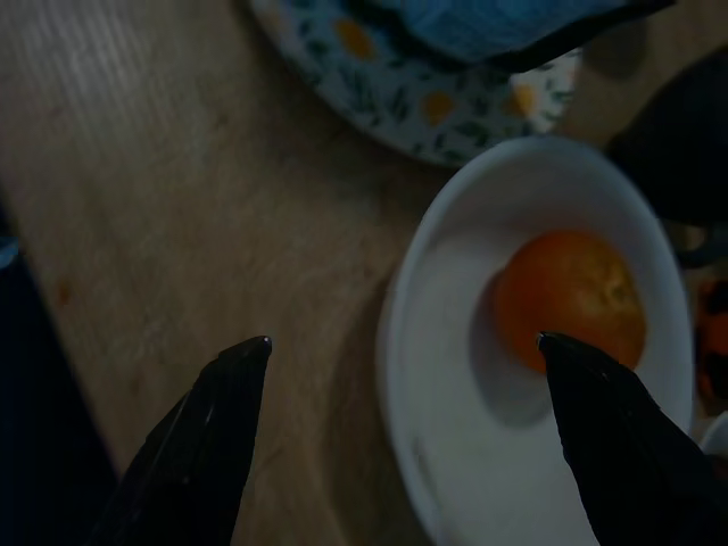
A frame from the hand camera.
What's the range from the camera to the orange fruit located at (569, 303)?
19.3cm.
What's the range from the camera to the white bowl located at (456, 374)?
21.3cm.
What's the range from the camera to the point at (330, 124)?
20.9cm.
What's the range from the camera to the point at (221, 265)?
18.2cm.
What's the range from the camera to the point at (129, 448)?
16.1cm.
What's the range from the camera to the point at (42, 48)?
16.3cm.
